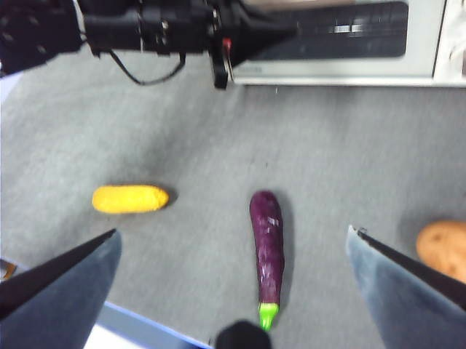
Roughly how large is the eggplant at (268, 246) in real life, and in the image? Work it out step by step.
True size ≈ 15.2 cm
Edges: (263, 190), (275, 316)
Size in pixels = √((275 - 263)² + (316 - 190)²) = 127 px
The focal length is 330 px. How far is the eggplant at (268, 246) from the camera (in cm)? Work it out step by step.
Depth = focal length · true size / size in pixels = 330 · 15.2 / 127 = 39.5 cm
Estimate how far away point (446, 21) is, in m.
0.340
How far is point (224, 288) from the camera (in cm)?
42.3
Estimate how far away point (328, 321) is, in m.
0.365
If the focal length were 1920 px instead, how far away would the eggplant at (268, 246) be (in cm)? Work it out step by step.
Depth = focal length · true size / size in pixels = 1920 · 15.2 / 127 = 229.8 cm
